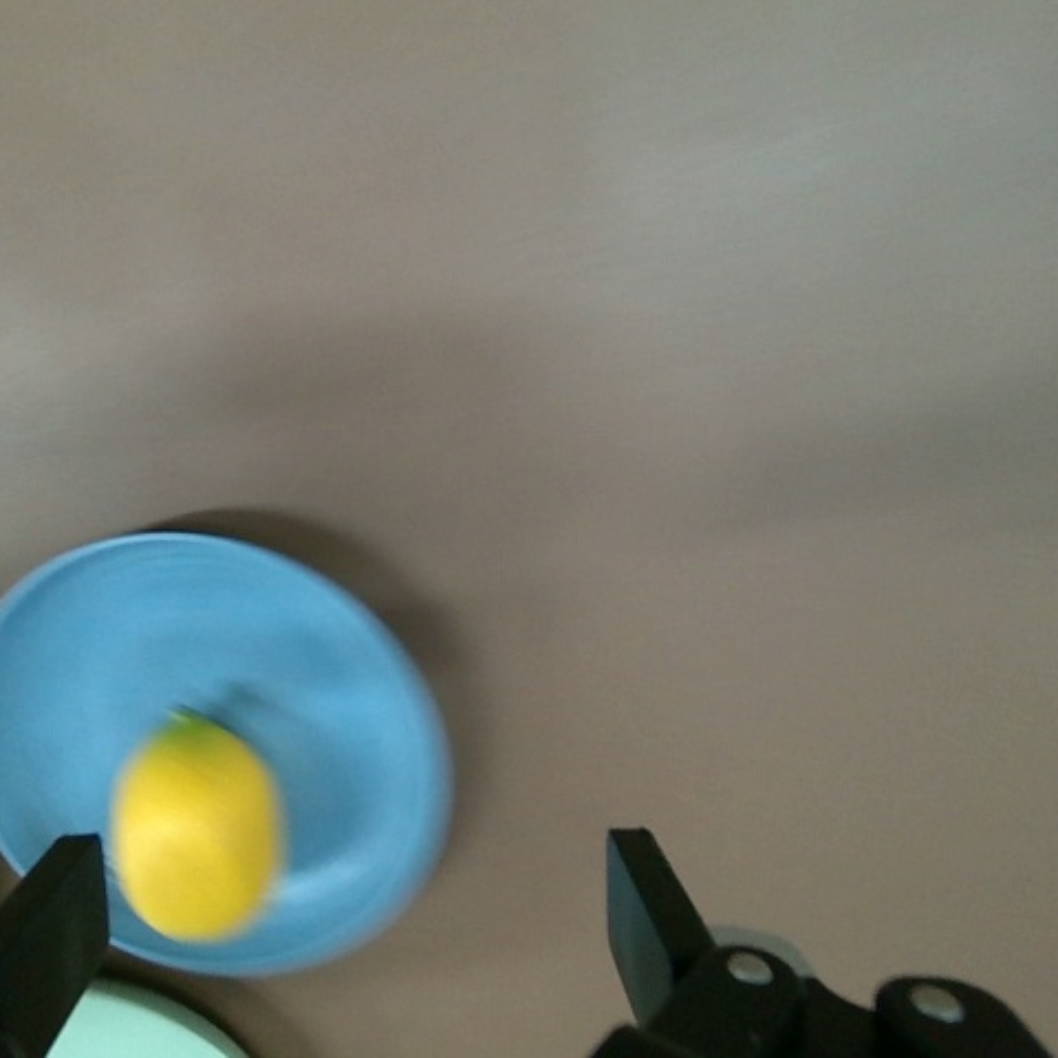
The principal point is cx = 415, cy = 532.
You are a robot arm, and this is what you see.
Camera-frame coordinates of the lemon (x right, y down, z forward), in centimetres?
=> -7.8, 10.5, 30.2
